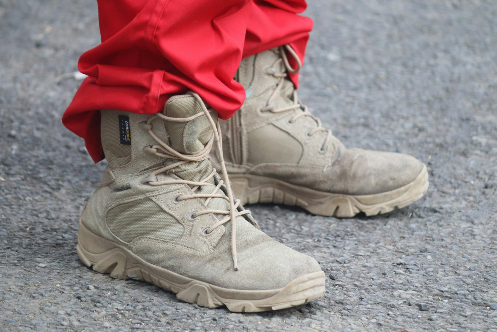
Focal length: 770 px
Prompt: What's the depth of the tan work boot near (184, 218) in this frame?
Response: ~87.3 cm

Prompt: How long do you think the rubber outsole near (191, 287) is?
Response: ~27.6 cm

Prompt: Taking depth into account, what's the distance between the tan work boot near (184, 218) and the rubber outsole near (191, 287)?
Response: ~7.7 cm

